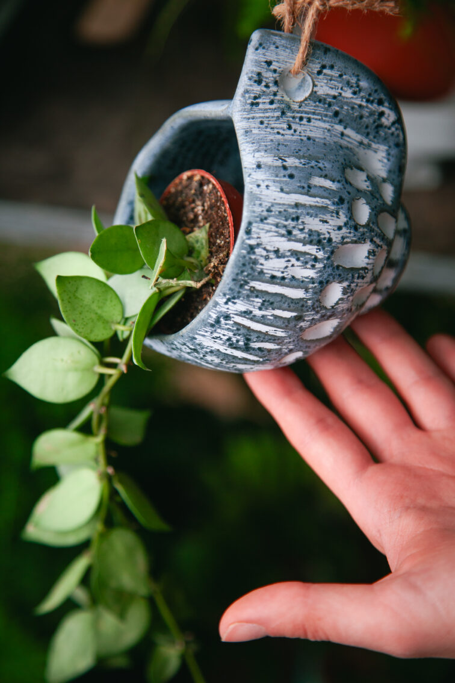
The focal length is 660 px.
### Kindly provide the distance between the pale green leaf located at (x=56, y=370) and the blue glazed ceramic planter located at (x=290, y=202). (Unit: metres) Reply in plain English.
Around 0.112 m, point to point.

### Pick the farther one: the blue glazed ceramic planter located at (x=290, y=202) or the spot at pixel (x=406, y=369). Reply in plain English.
I'd go with the spot at pixel (x=406, y=369).

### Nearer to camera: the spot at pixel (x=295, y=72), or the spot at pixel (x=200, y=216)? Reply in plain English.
Looks like the spot at pixel (x=295, y=72).

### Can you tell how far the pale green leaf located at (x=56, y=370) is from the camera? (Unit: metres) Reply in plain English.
It's roughly 0.263 m from the lens.

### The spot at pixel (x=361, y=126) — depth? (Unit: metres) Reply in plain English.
It's roughly 0.249 m from the lens.

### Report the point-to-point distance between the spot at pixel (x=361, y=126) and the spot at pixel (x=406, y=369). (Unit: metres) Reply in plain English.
I'd say 0.147 m.

